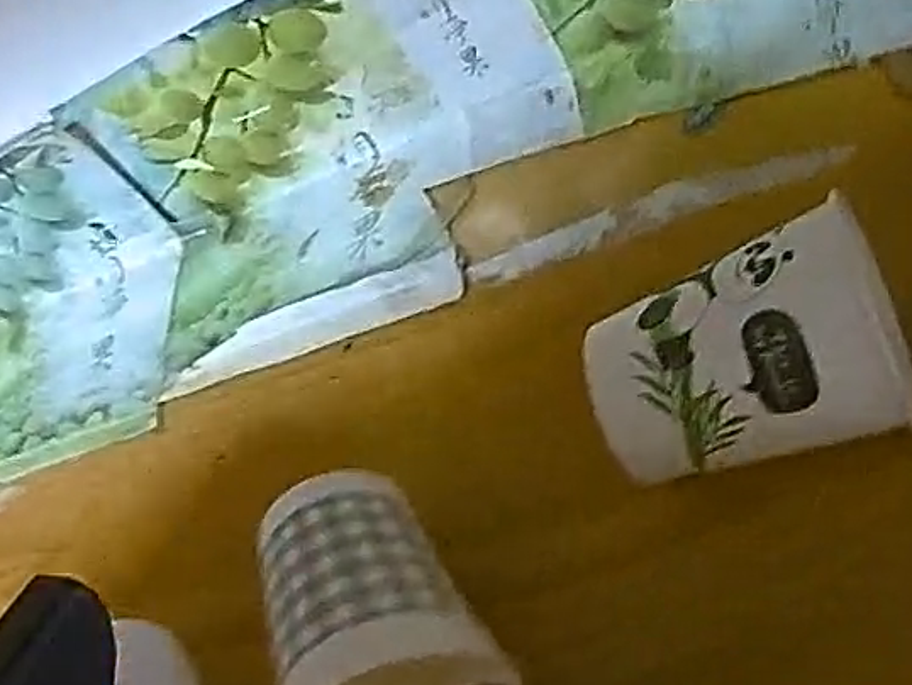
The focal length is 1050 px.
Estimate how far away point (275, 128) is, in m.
0.46
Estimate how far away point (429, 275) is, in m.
0.42
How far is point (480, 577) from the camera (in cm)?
33.2
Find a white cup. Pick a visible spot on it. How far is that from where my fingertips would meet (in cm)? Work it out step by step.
Where the fingertips would meet: at (561, 565), depth ≈ 12.9 cm
White cup: at (775, 348), depth ≈ 28.3 cm
Ahead = object depth - fingertip depth = 28.3 - 12.9 = 15.4 cm
Right of the fingertips ≈ 6.0 cm
Down from the fingertips ≈ -1.7 cm
Total distance = √(ahead² + right² + down²) = √(15.4² + 6.0² + (-1.7)²) = 16.6 cm
